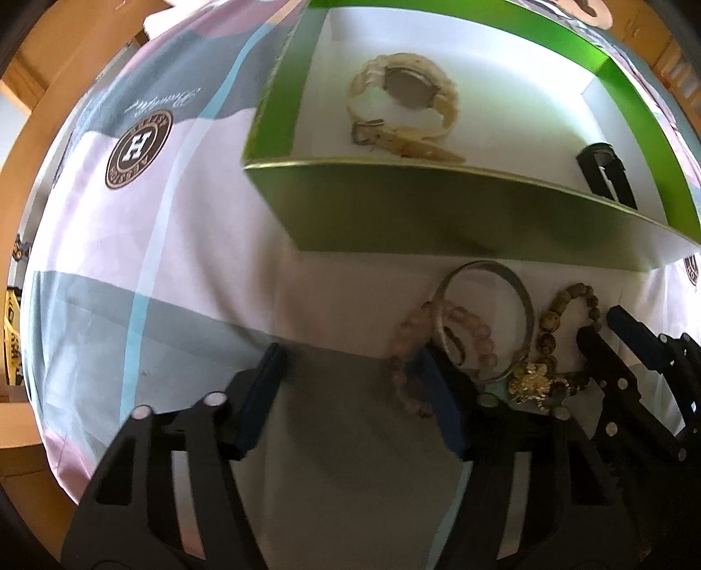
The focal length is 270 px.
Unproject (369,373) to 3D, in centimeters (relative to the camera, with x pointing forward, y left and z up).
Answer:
(10.0, -0.8, -3.6)

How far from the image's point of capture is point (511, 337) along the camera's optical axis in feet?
0.338

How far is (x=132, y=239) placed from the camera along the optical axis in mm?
115

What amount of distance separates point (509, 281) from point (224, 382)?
133 millimetres

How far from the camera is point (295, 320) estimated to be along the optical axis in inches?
4.12

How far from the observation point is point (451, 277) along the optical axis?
10.4 cm

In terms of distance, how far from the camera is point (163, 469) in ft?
0.155

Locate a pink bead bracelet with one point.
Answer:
(408, 365)

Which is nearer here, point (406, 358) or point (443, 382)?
point (443, 382)

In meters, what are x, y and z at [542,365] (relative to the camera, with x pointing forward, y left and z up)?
(0.095, -0.087, -0.039)

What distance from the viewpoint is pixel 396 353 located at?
10.1cm

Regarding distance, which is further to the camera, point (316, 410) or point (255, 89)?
point (255, 89)

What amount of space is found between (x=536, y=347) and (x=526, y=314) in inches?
0.65

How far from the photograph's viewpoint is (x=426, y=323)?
0.103 metres

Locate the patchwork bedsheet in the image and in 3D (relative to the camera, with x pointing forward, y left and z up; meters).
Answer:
[175, 264], at (0.111, 0.085, 0.007)

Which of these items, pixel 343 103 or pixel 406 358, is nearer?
pixel 406 358

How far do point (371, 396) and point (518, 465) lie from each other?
0.285ft

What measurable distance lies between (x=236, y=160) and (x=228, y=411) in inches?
4.60

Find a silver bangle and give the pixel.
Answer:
(486, 325)

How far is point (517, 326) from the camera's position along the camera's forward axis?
0.340 feet
